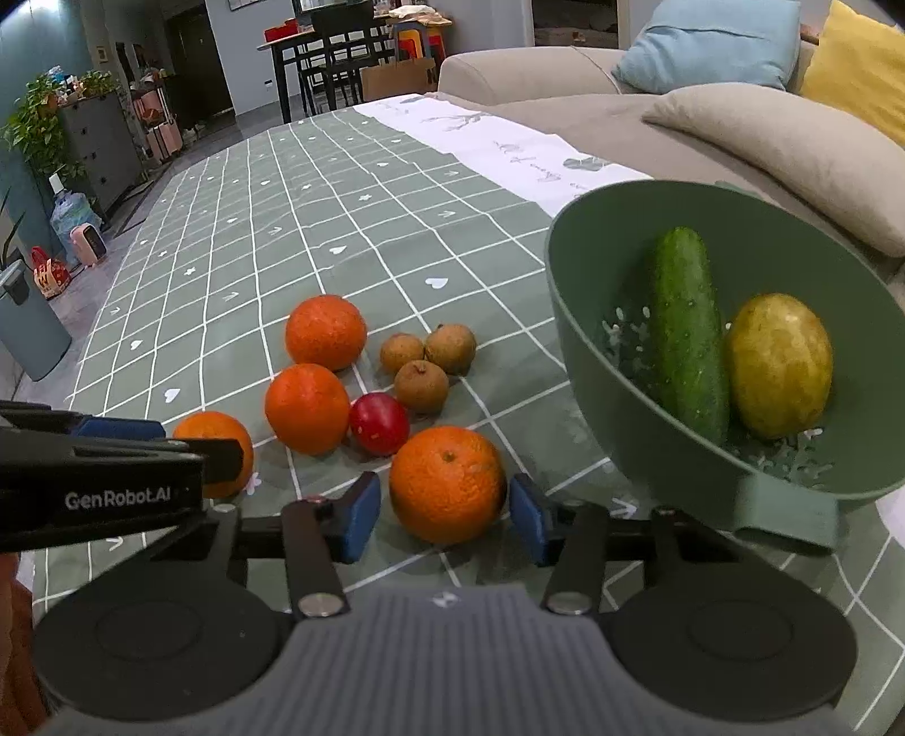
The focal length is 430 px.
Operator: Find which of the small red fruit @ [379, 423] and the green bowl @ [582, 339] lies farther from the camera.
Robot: small red fruit
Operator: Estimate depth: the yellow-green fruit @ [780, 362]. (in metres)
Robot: 0.138
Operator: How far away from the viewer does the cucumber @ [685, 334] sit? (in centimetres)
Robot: 16.1
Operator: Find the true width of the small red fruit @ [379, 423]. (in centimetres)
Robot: 2.7
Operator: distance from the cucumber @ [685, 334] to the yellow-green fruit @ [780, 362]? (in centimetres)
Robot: 4.6
